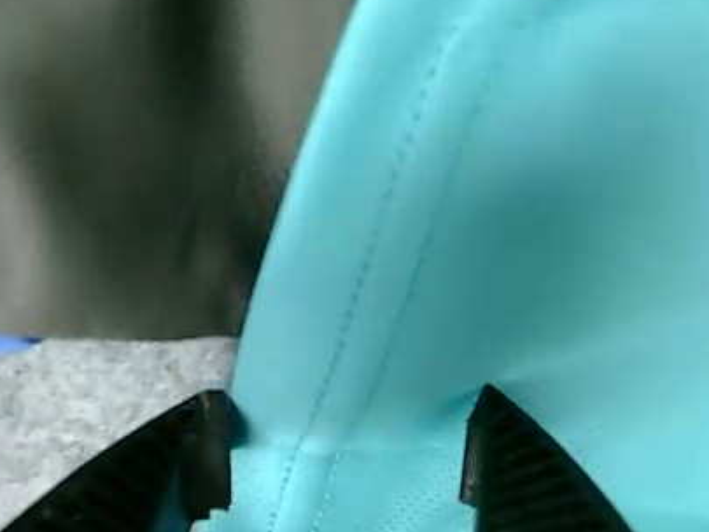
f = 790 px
Looking through the camera, pixel column 494, row 111 is about 104 millimetres away.
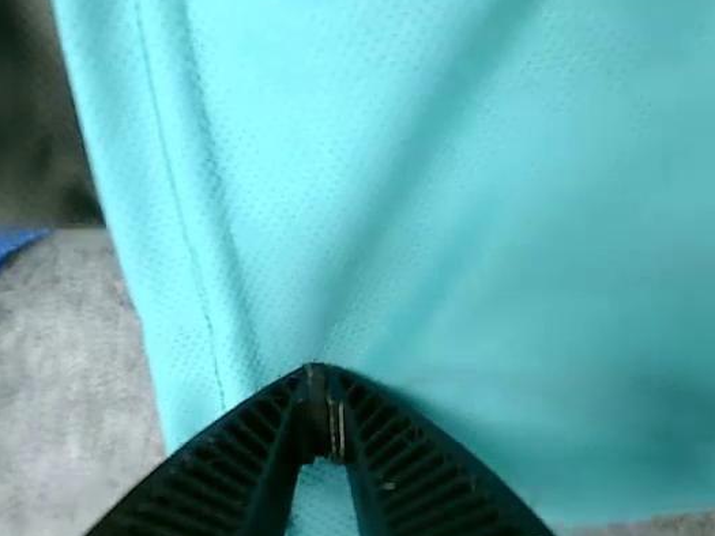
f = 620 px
Looking through the camera, pixel column 405, row 358 is about 122 millimetres away.
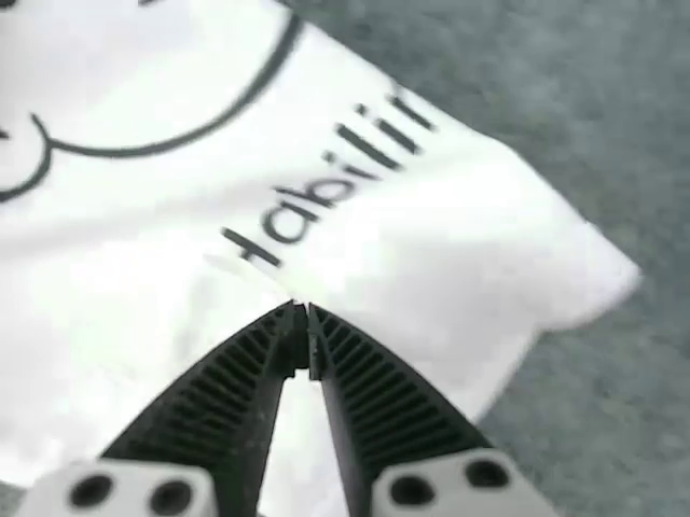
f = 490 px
Looking through the camera, pixel column 129, row 451 is about 82 millimetres away.
